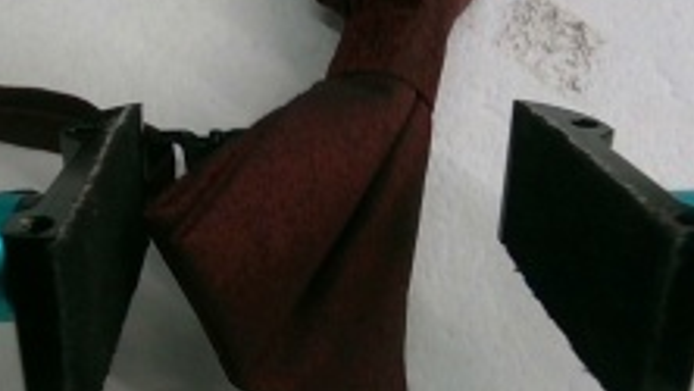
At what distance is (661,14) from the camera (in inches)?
7.04

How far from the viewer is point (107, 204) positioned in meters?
0.076

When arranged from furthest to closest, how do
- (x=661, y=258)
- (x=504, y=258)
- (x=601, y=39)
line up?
(x=601, y=39)
(x=504, y=258)
(x=661, y=258)

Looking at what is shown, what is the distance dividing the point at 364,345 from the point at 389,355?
0.055 ft

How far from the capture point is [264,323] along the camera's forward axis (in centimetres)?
8.4

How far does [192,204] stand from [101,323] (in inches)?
0.66

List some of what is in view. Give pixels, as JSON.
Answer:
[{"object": "dark red bow tie", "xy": [304, 258]}]

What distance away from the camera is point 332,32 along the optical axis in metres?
0.148

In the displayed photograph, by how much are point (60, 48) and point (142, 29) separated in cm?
1.7

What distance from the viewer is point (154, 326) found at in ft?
0.377

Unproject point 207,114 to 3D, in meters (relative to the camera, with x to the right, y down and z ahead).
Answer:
(-0.028, -0.016, 0.132)

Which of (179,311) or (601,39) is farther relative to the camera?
(601,39)

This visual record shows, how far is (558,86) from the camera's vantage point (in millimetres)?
160

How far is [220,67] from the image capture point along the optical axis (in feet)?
0.449

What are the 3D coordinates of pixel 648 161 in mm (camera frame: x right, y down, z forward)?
(65, -8, 159)

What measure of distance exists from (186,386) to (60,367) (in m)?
0.051

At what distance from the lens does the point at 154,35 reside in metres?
0.136

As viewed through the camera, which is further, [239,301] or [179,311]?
[179,311]
